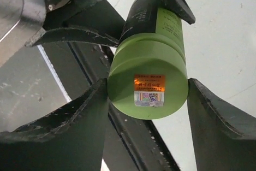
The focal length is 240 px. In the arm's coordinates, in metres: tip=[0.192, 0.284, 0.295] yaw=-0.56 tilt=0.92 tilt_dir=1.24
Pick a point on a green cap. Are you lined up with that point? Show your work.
Green cap: at (148, 73)
Spot straight below the gripper: (148, 81)
Error right in the picture ~ 0.005 m
Error up in the picture ~ 0.007 m
Picture right, in the arm's axes = (cos(yaw), sin(yaw)) = (cos(-0.56), sin(-0.56)) = (0.847, -0.531)
Picture up, in the arm's axes = (-sin(yaw), cos(yaw)) = (0.531, 0.847)
Move = error right * picture right + error up * picture up = 0.005 * (0.847, -0.531) + 0.007 * (0.531, 0.847) = (0.008, 0.003) m
Target = tip + move = (0.192, 0.284) + (0.008, 0.003) = (0.200, 0.287) m
Length of the move = sqrt(0.008**2 + 0.003**2) = 0.009 m
Lined up (within 0.02 m)? 0.009 < 0.02, so yes
